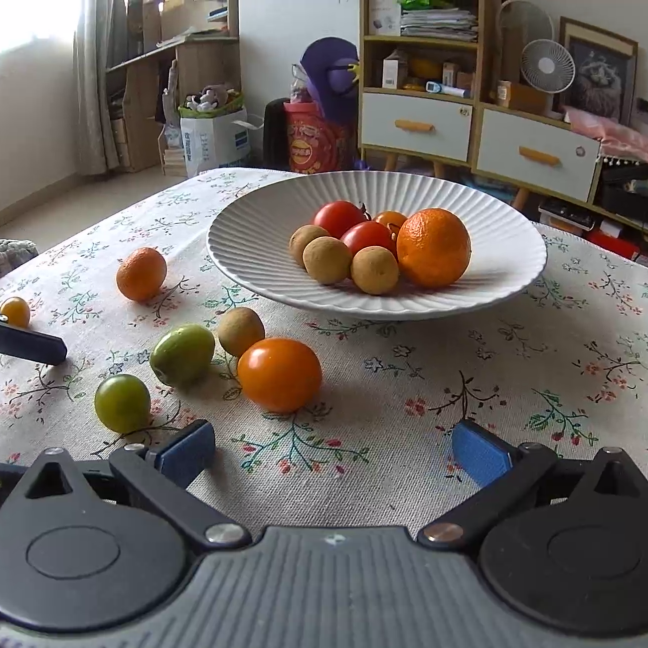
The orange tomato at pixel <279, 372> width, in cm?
approximately 3.6 centimeters
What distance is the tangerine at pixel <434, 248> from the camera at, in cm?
approximately 17.4 centimeters
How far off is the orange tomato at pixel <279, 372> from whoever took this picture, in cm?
approximately 14.7 centimeters
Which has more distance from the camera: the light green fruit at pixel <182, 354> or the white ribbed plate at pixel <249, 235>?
the white ribbed plate
